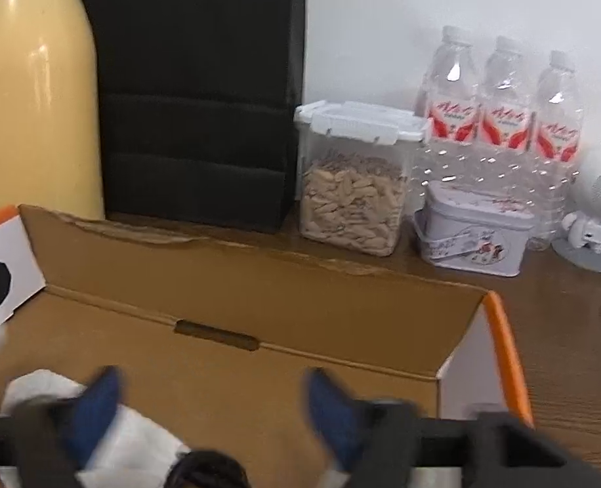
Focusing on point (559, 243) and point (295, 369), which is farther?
point (559, 243)

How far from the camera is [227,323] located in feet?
1.03

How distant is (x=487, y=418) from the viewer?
3.40 inches

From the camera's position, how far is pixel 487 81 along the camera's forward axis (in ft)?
1.60

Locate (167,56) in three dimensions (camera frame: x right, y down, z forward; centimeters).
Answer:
(-12.5, -18.6, 44.3)

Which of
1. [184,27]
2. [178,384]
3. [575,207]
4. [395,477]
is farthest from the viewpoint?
[575,207]

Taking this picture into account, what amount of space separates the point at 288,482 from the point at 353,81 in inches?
17.37

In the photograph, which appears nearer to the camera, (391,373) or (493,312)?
(493,312)

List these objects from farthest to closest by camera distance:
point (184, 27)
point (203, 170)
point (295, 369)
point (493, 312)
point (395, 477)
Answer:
point (203, 170)
point (184, 27)
point (295, 369)
point (493, 312)
point (395, 477)

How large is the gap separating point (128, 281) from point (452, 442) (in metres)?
0.28

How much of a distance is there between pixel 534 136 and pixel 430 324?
1.026 ft

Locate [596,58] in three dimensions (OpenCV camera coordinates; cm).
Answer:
(36.2, -21.7, 47.4)

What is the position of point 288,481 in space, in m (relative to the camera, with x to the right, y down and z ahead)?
(-0.003, 0.115, 0.218)

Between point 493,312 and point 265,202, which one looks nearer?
point 493,312

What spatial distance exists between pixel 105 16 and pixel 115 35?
25 millimetres

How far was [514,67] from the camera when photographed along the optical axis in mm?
479

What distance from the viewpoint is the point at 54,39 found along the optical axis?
334 mm

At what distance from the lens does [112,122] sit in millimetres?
473

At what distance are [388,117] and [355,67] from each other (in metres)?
0.11

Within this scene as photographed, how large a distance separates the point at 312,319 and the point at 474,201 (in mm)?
241

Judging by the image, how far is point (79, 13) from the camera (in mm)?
356

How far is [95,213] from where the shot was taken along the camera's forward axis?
0.43m

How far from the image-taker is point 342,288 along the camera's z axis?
287 mm
